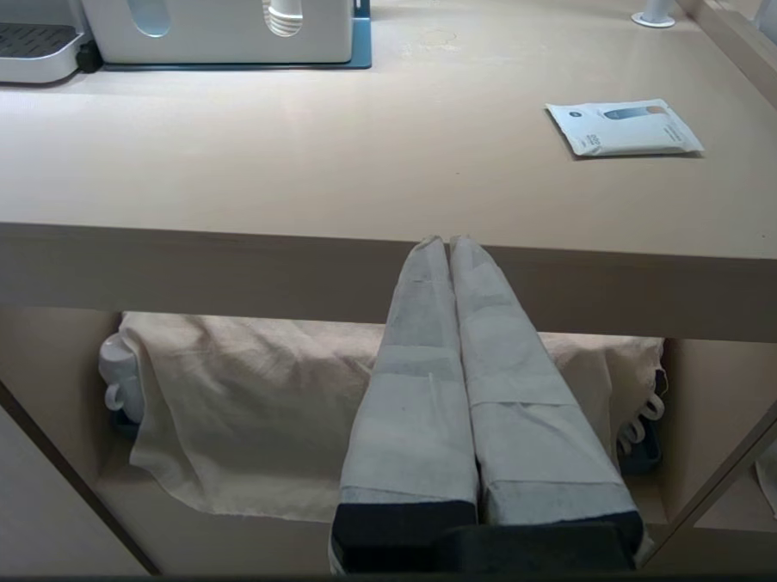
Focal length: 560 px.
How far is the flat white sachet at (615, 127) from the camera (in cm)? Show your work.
Actual size ≈ 12.3 cm
Edges: (560, 129), (688, 126)
Size in the image = √((688 − 560)² + (129 − 126)²) = 128 px
Depth = focal length × actual size / size in the image = 560 × 12.3 / 128 = 53.8 cm
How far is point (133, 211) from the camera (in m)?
0.436
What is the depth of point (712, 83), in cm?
62.0
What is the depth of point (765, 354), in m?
0.574
